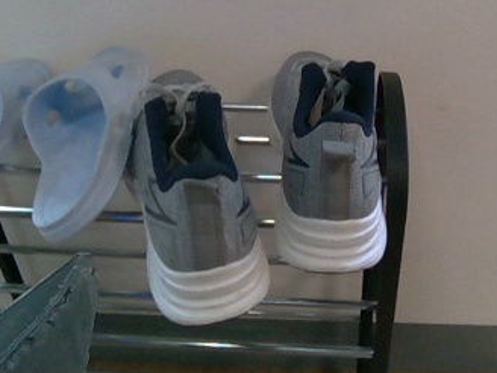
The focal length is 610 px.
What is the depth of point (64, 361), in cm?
8.6
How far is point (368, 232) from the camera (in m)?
0.429
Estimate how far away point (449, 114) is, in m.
0.619
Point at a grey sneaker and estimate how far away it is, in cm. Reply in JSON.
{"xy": [331, 225], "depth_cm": 42.6}
